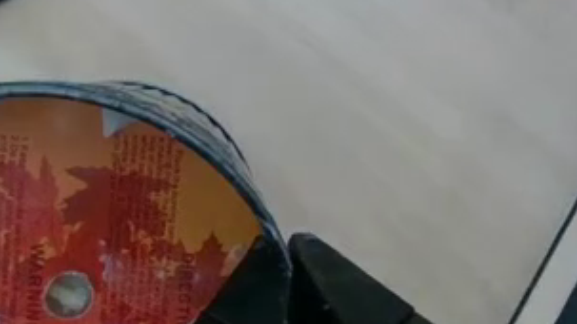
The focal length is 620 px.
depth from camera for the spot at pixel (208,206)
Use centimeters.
approx. 10.0 cm

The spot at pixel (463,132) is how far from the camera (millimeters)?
approx. 240 mm

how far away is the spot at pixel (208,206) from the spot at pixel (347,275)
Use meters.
approx. 0.026 m

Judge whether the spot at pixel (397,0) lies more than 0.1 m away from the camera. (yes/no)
yes

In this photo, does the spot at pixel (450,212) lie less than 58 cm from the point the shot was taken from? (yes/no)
yes

